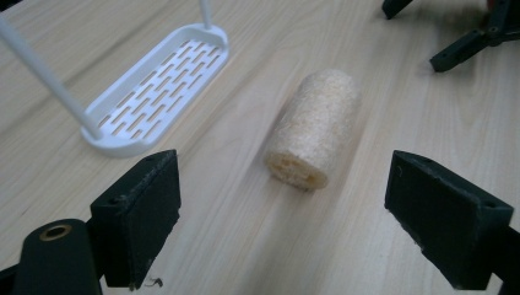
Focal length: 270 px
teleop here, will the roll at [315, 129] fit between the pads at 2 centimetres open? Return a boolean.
false
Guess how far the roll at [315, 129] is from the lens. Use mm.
It's about 167 millimetres away.
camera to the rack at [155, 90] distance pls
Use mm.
That's 251 millimetres.
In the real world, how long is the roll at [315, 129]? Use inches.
close to 3.5 inches
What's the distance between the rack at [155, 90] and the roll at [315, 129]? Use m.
Approximately 0.164 metres.
